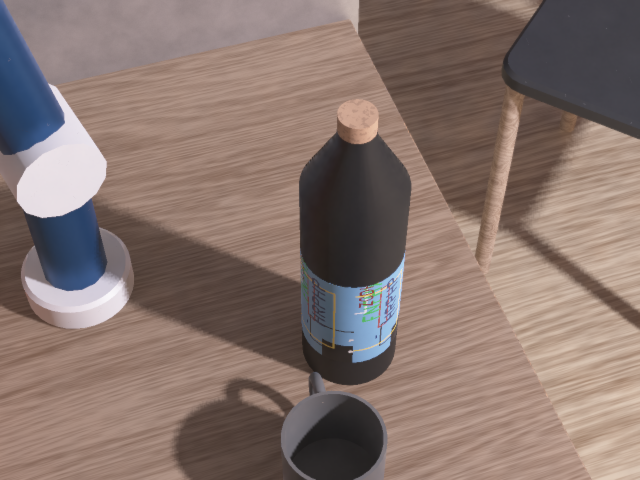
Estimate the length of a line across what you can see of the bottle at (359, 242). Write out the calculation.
Real size: about 8.4 cm
Endpoints: (300, 242), (405, 242)
Size in pixels = 405 - 300 = 105 px
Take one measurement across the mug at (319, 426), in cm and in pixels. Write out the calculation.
Real size: about 8.4 cm
Endpoints: (283, 426), (385, 426)
Size in pixels = 385 - 283 = 102 px
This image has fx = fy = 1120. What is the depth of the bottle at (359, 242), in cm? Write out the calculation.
Depth = focal length * real size / size in pixels = 1120 * 8.4 / 105 = 89.6 cm
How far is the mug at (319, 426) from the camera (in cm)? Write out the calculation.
Depth = focal length * real size / size in pixels = 1120 * 8.4 / 102 = 92.2 cm
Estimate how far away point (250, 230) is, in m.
1.14
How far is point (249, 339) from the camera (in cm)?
106.0
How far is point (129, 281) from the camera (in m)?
1.07
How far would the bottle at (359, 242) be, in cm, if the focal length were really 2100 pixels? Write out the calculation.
Depth = focal length * real size / size in pixels = 2100 * 8.4 / 105 = 168.0 cm
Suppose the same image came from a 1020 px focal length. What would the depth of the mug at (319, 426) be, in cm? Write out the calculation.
Depth = focal length * real size / size in pixels = 1020 * 8.4 / 102 = 84.0 cm
